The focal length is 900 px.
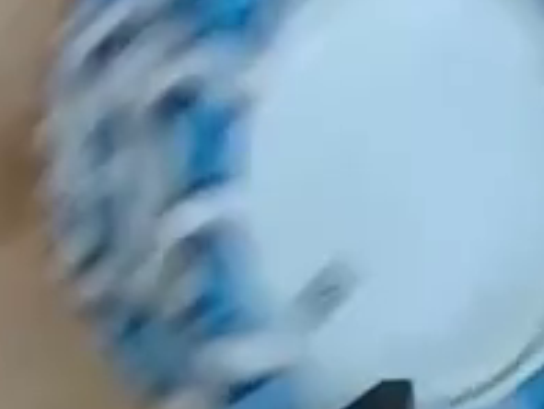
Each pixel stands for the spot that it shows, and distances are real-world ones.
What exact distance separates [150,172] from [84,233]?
38 millimetres

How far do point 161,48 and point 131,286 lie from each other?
5.4cm

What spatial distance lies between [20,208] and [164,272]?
82mm

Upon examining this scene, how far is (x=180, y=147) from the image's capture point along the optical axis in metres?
0.19

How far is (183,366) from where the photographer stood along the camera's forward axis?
0.681 ft

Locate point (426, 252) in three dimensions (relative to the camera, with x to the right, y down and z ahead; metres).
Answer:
(0.046, 0.014, 0.260)

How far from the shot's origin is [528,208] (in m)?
0.27

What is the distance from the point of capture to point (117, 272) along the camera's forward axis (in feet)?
0.70

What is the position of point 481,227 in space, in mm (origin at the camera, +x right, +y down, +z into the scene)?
(64, 7, 267)

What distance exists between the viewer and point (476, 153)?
0.27 metres

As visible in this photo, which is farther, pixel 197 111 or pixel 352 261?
pixel 352 261

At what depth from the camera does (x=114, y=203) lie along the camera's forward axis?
0.21 m

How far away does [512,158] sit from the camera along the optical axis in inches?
10.63

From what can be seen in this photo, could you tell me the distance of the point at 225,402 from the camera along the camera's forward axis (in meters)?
0.21

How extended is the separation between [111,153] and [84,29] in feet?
0.10

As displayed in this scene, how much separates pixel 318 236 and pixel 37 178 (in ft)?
0.26

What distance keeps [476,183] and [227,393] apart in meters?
0.11

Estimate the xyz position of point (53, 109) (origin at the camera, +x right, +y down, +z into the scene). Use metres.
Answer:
(-0.049, -0.022, 0.229)

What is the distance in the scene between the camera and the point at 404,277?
0.26 meters
